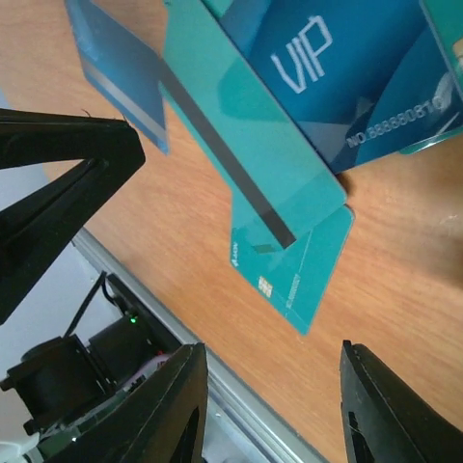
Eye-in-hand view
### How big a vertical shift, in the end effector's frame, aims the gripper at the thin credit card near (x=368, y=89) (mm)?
up by 63 millimetres

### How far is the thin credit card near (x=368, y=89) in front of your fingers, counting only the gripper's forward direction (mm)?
18 millimetres

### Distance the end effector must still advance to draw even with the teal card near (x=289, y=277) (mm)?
62 millimetres

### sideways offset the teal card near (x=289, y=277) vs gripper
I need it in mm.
right by 7 millimetres

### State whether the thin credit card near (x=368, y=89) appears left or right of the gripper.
right

